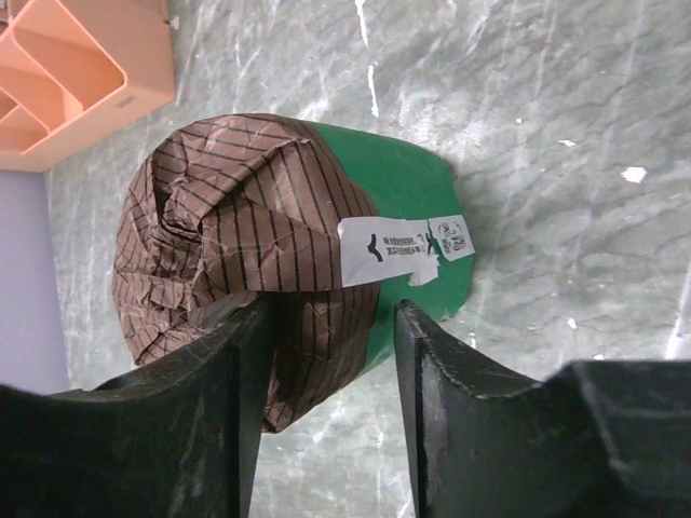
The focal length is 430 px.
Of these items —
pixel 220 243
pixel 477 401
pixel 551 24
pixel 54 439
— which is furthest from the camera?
pixel 551 24

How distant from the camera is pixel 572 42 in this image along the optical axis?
0.183 meters

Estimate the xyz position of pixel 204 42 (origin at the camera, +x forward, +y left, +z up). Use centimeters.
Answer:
(33.3, 11.8, 16.9)

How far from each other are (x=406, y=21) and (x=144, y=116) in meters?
0.276

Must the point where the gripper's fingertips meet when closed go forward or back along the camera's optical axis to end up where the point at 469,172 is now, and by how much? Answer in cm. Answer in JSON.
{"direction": "forward", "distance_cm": 6.4}

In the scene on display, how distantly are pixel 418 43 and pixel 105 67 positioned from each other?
315mm

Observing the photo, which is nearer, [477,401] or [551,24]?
[477,401]

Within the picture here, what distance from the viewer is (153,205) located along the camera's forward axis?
5.35 inches

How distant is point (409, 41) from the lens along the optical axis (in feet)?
0.750

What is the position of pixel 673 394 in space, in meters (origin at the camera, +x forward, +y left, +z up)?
(0.035, -0.027, -0.012)

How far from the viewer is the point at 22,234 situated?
53.0 centimetres

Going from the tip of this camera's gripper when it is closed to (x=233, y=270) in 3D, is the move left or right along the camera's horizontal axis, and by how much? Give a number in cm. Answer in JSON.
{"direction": "left", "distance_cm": 3.0}

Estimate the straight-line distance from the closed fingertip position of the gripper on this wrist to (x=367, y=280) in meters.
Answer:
0.017

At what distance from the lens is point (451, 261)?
0.188 m

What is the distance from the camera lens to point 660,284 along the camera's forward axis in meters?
0.170

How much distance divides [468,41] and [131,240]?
180 millimetres

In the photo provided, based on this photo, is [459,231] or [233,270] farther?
[459,231]

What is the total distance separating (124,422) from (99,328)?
0.498m

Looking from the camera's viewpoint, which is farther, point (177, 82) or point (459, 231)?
point (177, 82)

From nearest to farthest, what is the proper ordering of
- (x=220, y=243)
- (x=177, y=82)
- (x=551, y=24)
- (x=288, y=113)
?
(x=220, y=243)
(x=551, y=24)
(x=288, y=113)
(x=177, y=82)

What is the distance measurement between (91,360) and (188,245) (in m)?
0.450

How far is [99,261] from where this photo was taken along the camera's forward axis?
1.512 ft

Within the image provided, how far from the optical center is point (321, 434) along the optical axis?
28.3cm

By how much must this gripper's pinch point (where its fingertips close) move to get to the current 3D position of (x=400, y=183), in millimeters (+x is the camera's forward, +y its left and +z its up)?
(19, -21, 45)

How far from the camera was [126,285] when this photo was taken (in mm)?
153

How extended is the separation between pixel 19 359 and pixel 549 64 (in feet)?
2.060

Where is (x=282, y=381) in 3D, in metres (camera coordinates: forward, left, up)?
(0.135, 0.023, -0.040)
